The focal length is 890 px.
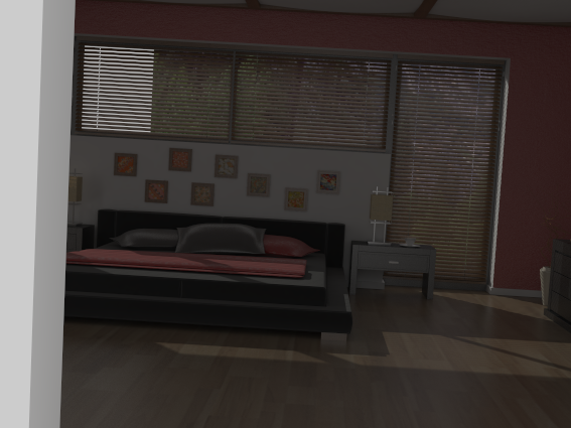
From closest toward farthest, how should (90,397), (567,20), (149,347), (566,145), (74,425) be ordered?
(74,425) → (90,397) → (149,347) → (567,20) → (566,145)

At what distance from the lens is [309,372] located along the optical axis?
4644 millimetres

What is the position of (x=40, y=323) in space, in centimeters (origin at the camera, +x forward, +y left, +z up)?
(168, 46, -21)

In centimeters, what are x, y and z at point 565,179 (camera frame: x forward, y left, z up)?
(789, -249, 30)

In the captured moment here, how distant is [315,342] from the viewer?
213 inches

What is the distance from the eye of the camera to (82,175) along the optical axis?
784 cm

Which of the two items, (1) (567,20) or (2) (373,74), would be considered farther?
(2) (373,74)

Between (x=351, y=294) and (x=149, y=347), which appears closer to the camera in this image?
(x=149, y=347)

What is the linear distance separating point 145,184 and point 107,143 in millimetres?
496

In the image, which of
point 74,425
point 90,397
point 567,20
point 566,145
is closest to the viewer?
point 74,425

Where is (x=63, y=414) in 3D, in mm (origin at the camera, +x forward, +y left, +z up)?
(3677, 912, -826)

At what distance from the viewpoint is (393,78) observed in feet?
26.6

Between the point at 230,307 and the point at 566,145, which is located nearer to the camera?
the point at 230,307

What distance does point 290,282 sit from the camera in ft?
18.9

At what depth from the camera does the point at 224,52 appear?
8.13 meters

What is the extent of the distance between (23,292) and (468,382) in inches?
133

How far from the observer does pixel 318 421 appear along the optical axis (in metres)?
3.77

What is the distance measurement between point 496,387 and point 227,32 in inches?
177

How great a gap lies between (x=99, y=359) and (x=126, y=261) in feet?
4.70

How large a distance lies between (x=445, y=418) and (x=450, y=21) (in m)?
4.78

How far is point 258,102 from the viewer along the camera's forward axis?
8.14m

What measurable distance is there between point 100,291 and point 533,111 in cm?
425

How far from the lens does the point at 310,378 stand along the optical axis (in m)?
4.52
